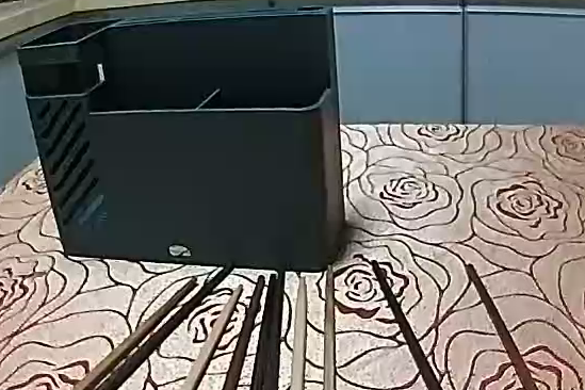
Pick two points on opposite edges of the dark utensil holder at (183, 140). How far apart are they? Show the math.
Physical size ≈ 16.5 cm
Opposite edges: (176, 21), (187, 261)
Size in pixels = √((187 - 176)² + (261 - 21)²) = 240 px
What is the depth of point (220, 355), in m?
0.363
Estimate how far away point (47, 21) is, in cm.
120.5
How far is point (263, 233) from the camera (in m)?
0.432
